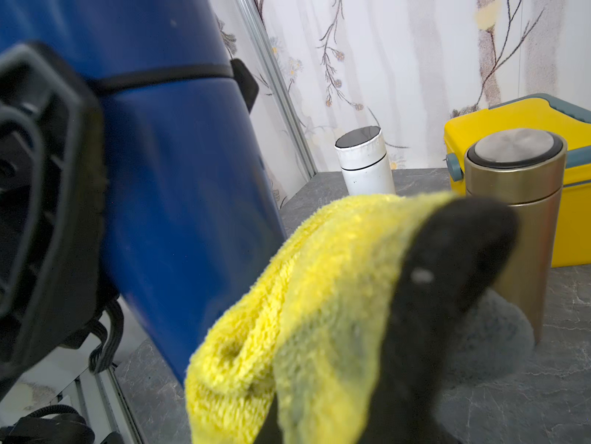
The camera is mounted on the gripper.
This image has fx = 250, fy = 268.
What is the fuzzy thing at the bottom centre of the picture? A yellow cloth
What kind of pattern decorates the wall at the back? Branches with small flowers or berries
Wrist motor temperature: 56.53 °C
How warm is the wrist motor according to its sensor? 56.53 °C
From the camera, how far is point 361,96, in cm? About 66.0 cm.
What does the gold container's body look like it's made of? Shiny metal
